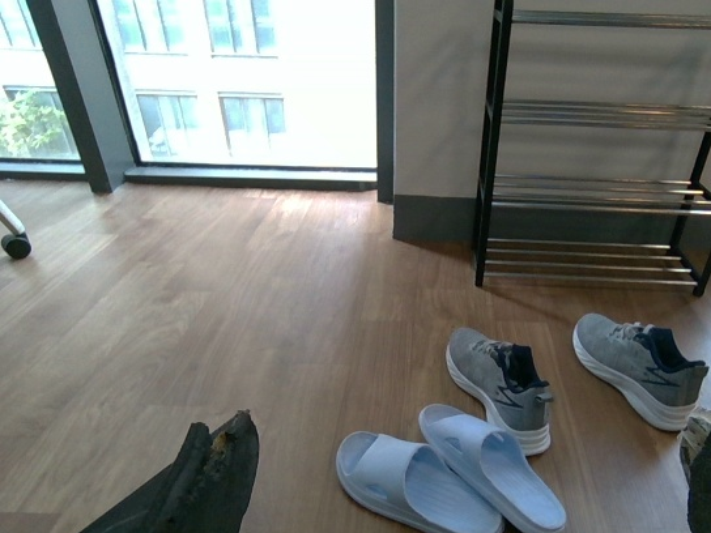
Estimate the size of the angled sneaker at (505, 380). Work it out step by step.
Physical span ~ 22.1 cm
Edges: (462, 328), (549, 432)
Span in the image = sqrt((549 - 462)**2 + (432 - 328)**2) = 136 px
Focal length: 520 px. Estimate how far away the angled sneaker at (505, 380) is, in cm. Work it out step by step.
Distance from the camera = focal length * physical span / span in the image = 520 * 22.1 / 136 = 84.5 cm
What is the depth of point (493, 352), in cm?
79.3
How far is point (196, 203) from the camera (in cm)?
153.9
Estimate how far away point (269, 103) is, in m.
1.777
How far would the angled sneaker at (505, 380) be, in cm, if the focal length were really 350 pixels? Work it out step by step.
Distance from the camera = focal length * physical span / span in the image = 350 * 22.1 / 136 = 56.9 cm
